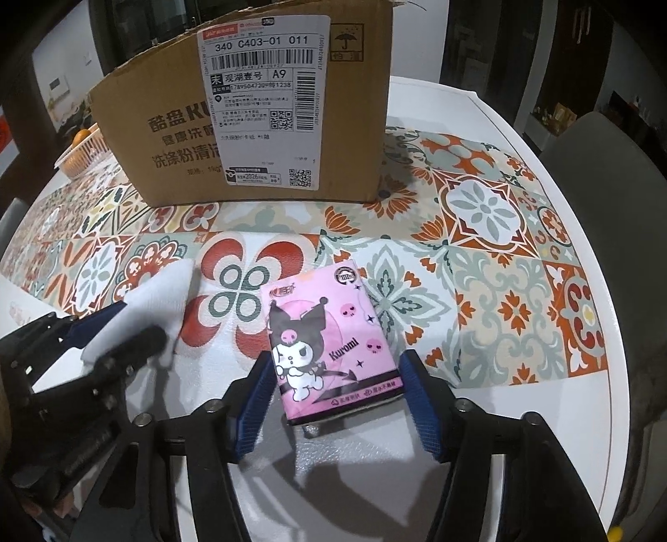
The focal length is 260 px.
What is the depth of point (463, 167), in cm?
21.8
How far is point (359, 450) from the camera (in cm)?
10.8
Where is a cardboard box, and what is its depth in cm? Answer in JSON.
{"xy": [151, 106], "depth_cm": 10.6}
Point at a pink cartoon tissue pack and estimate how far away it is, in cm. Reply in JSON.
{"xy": [334, 364], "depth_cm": 10.4}
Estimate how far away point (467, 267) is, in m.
0.158
